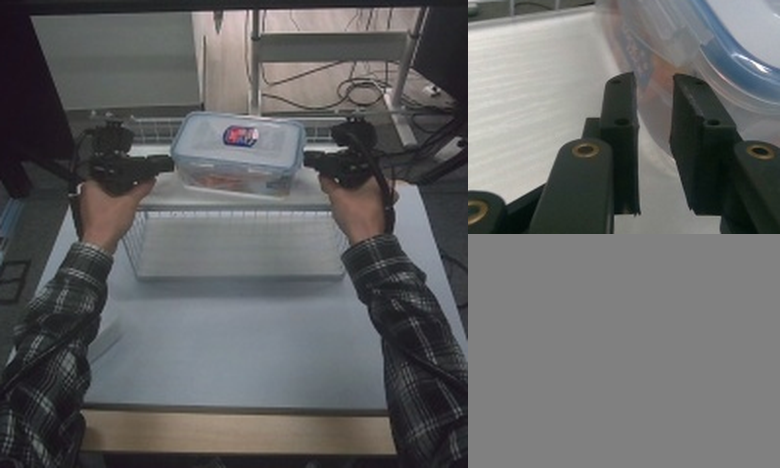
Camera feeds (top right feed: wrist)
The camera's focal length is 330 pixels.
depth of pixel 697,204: 9 cm
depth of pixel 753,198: 6 cm
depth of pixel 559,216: 6 cm
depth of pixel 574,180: 7 cm
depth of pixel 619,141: 9 cm
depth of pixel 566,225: 6 cm
